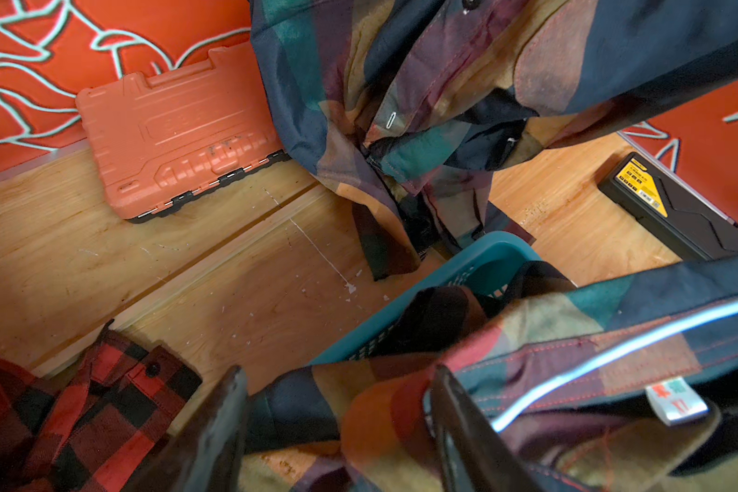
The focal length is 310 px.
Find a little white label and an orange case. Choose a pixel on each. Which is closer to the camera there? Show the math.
Little white label: at (674, 405), depth ≈ 12.3 cm
Orange case: at (179, 135), depth ≈ 39.8 cm
Compare the depths: 12.3 < 39.8
Closer to the camera: little white label
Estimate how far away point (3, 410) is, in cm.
25.9
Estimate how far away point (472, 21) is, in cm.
19.9
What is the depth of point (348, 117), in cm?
34.7
